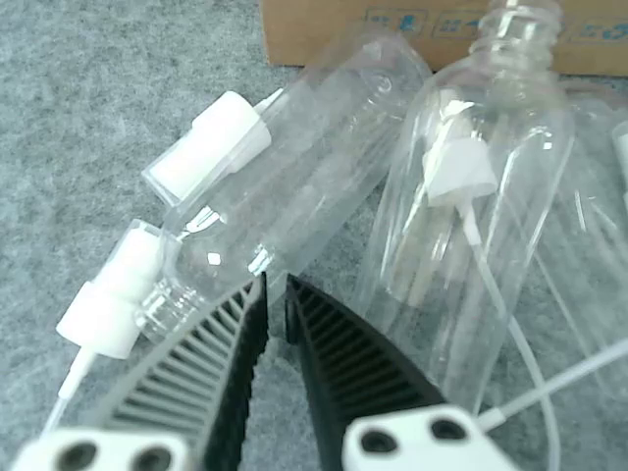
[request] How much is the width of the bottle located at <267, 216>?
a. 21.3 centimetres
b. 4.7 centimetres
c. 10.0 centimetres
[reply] b.
